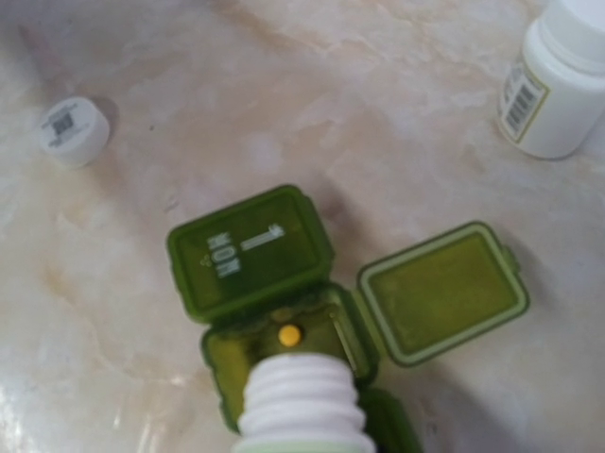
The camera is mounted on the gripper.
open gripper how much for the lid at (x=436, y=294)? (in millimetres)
Approx. 28 millimetres
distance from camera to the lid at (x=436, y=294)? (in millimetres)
Approx. 121 millimetres
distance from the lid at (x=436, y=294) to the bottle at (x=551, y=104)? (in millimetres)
Approx. 70 millimetres
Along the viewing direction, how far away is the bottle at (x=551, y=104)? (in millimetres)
Approx. 135 millimetres
